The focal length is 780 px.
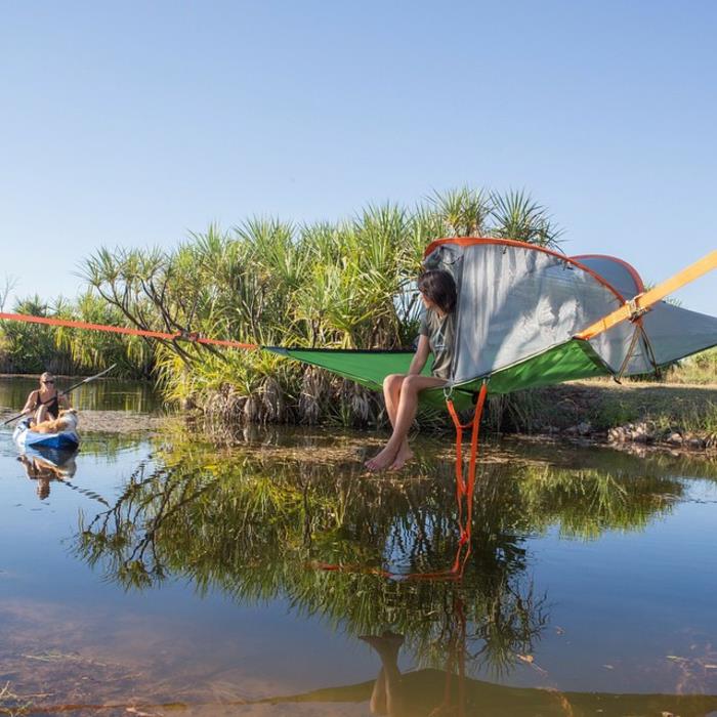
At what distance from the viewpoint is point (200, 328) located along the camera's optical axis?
12.0 m

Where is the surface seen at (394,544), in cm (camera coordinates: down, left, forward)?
(112, -22, 469)

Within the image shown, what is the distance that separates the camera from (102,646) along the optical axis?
2.98 meters

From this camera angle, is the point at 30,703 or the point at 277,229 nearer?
the point at 30,703

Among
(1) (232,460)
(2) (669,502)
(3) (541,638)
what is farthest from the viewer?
(1) (232,460)

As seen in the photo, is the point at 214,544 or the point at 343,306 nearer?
the point at 214,544

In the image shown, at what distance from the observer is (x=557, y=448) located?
9.24 m

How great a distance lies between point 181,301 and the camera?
494 inches

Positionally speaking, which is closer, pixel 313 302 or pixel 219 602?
pixel 219 602

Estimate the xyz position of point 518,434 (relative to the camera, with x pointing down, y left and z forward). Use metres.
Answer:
(1.03, -2.17, 10.50)

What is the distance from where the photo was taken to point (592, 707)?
2.67 meters

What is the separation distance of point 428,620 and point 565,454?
5.67m

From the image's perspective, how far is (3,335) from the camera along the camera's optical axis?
20938 millimetres

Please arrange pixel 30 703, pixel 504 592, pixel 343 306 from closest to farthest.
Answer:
1. pixel 30 703
2. pixel 504 592
3. pixel 343 306

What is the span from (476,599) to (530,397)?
723cm

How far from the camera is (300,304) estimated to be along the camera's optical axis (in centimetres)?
1077

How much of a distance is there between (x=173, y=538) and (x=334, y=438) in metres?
4.79

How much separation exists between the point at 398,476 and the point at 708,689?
14.0 ft

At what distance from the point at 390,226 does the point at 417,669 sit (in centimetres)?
812

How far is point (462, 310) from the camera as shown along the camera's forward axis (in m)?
4.23

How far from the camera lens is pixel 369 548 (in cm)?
458

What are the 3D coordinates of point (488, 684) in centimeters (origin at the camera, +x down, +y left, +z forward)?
(119, -47, 283)

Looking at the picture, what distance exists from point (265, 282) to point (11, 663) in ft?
29.5
